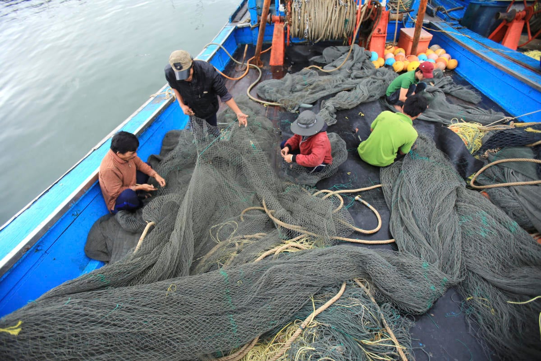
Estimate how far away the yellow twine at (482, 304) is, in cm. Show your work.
Edges: (464, 299), (494, 308)
True span ≈ 24.5 cm
Span in the image = sqrt((494 - 464)^2 + (308 - 299)^2) = 31 px
Focal length ≈ 250 px
Depth = focal length * true span / span in the image = 250 * 24.5 / 31 = 197.6 cm
